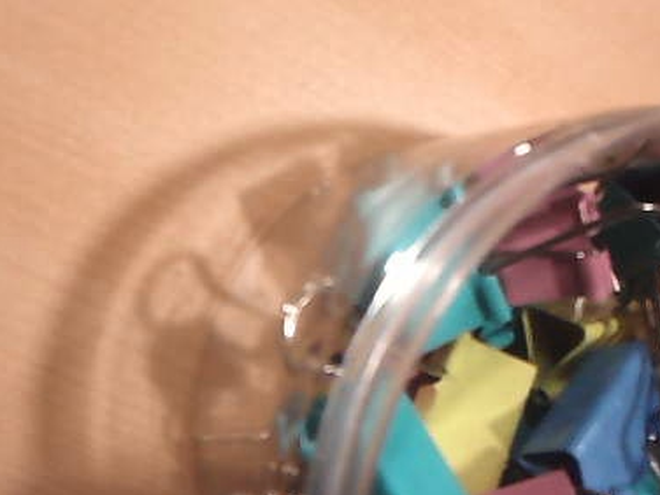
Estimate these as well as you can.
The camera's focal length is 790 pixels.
**Question:** Does point (x=608, y=44) appear closer to the camera than point (x=127, y=62) in this picture?
**Answer:** no

**Question:** Say the depth of point (x=244, y=206).
**Answer:** The camera is separated from point (x=244, y=206) by 13.4 cm.

**Question:** Does point (x=100, y=43) sit beyond the 9.5 cm mark from the camera?
**Answer:** yes

**Question:** Give me the depth of point (x=255, y=351).
**Answer:** The camera is separated from point (x=255, y=351) by 13.5 cm.

